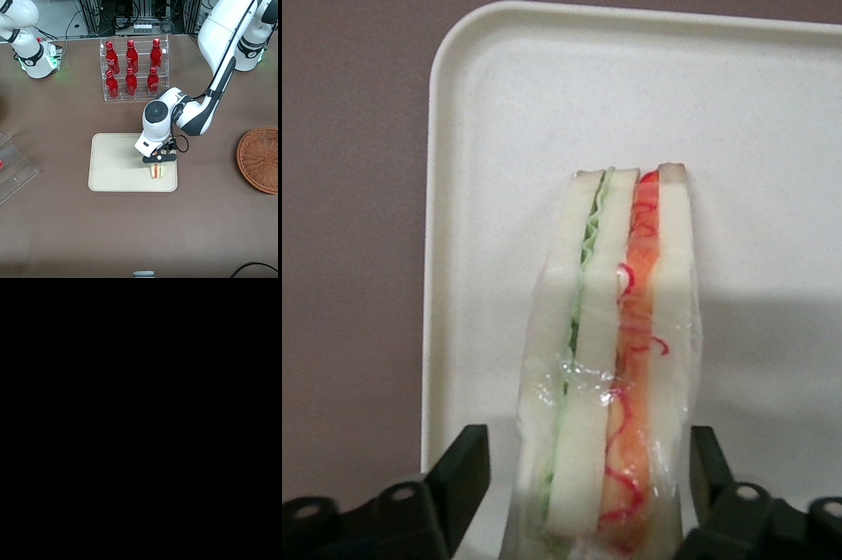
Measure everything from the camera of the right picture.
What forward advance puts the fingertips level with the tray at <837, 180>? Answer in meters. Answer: Moving straight along its axis, the tool tip reaches the level of the tray at <837, 180> after 0.047 meters.
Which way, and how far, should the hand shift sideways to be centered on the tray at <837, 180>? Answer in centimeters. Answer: Lining my fingers up with the tray at <837, 180> takes a sideways move of 10.2 centimeters to the right.
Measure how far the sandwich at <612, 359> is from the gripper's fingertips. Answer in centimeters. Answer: The distance separating the sandwich at <612, 359> from the fingertips is 4.6 centimeters.
